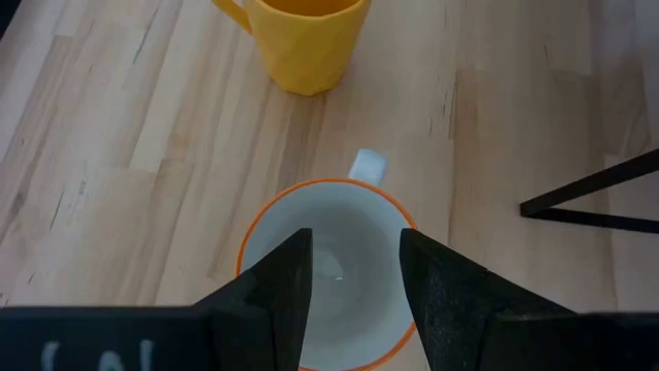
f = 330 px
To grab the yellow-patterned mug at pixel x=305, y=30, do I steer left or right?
Looks like left.
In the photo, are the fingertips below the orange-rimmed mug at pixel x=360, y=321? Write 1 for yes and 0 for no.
0.
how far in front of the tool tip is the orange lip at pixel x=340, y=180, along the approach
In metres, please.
Looks like 0.052 m.
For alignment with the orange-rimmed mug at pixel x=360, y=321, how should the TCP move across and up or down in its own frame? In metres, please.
The alignment correction needed for the orange-rimmed mug at pixel x=360, y=321 in gripper coordinates is 0.003 m to the right and 0.054 m down.
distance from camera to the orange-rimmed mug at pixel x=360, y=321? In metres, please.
0.154 m or so.
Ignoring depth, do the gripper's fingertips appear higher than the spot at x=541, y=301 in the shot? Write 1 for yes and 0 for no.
1.
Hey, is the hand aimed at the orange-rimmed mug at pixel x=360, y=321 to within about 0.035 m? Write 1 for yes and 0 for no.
0
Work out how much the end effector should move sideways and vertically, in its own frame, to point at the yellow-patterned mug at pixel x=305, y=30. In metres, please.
Move 0.027 m to the left and 0.077 m up.
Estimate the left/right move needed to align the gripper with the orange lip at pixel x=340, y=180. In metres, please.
Best guess: 0.006 m to the left.
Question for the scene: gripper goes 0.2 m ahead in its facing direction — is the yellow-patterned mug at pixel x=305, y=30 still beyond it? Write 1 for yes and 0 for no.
0
